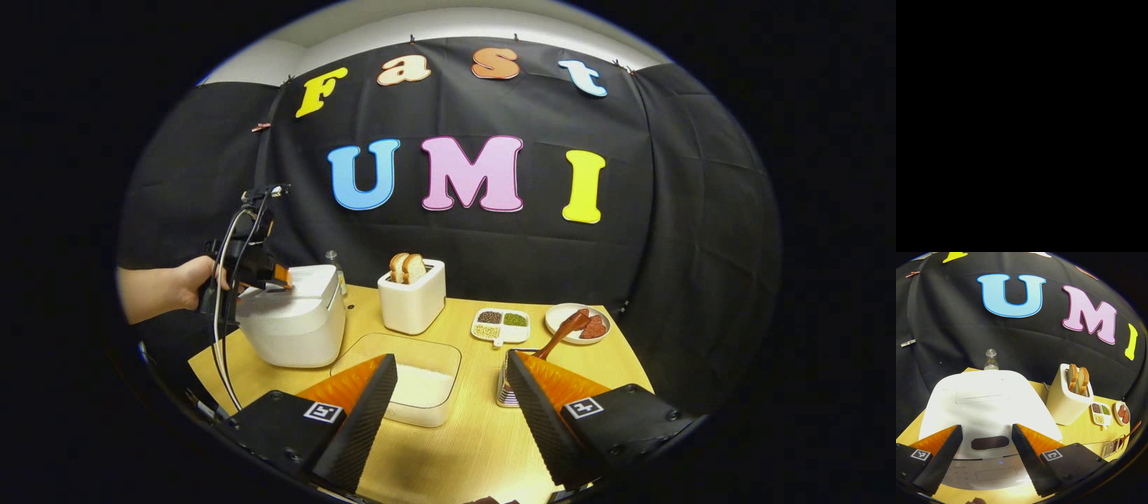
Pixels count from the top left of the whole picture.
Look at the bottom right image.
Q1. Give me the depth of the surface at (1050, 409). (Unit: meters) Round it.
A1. 0.39 m.

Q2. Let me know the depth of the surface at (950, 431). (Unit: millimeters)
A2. 104 mm.

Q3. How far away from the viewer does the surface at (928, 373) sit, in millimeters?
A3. 564 mm.

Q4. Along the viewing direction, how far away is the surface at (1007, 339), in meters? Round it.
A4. 0.51 m.

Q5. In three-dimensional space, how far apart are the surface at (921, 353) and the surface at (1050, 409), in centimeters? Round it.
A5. 80 cm.

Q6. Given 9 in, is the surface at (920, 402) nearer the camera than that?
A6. Nope.

